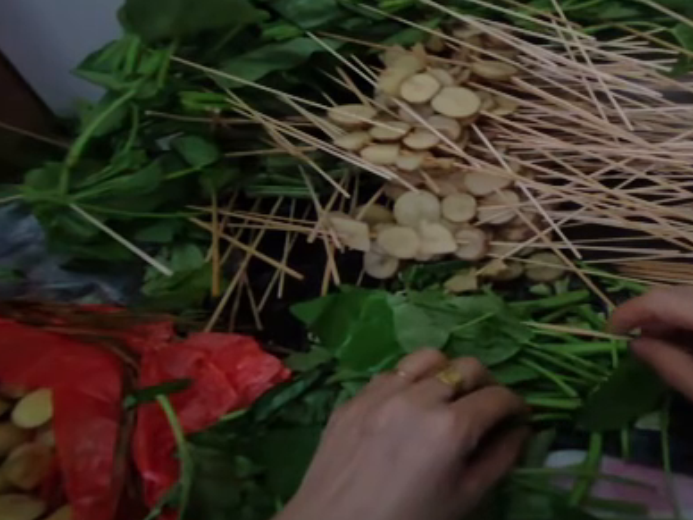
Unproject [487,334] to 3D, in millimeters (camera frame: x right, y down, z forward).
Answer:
(85, 59, 333)

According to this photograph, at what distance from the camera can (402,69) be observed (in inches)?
15.71

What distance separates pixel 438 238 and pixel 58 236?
285 mm

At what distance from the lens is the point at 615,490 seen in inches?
11.14

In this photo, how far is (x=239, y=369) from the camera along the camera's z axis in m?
0.375

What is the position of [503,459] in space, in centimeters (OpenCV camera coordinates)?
(7.7, 12.6, 27.4)

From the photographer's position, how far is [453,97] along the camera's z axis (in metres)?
0.381

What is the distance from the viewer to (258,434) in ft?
1.159

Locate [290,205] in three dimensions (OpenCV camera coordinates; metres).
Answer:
(-0.044, -0.066, 0.526)

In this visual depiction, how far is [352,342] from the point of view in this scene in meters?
0.359

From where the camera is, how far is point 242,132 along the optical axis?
494 millimetres

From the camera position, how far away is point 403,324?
1.155ft

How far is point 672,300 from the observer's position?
0.213 m
